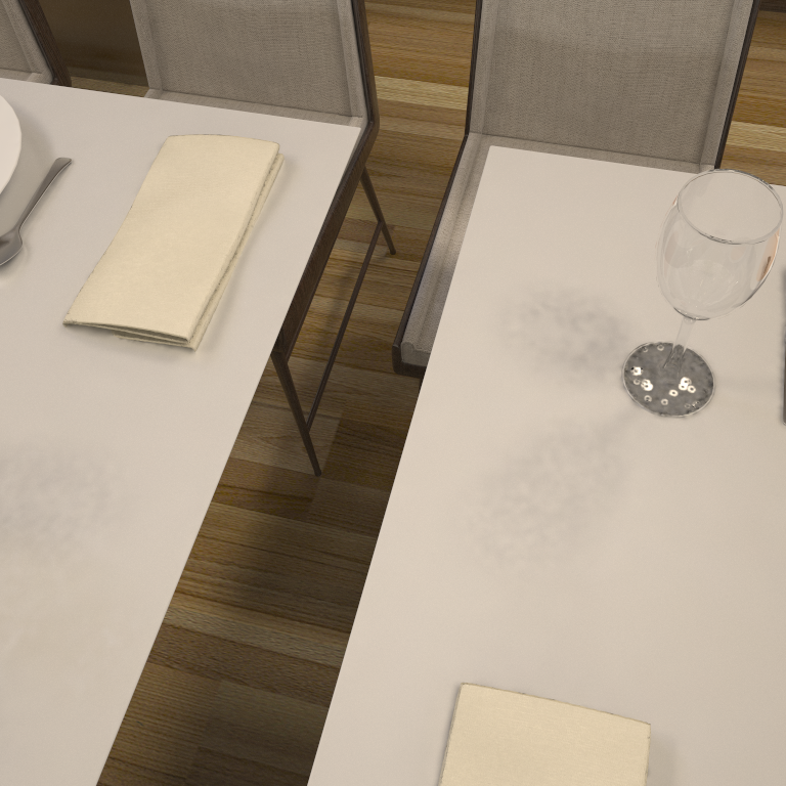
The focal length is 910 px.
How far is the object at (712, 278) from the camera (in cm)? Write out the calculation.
Endpoints: (737, 171), (671, 416)
Actual size: about 20.8 cm
Apparent size = sqrt((737 - 671)^2 + (416 - 171)^2) = 254 px
Depth = focal length * actual size / apparent size = 910 * 20.8 / 254 = 74.5 cm
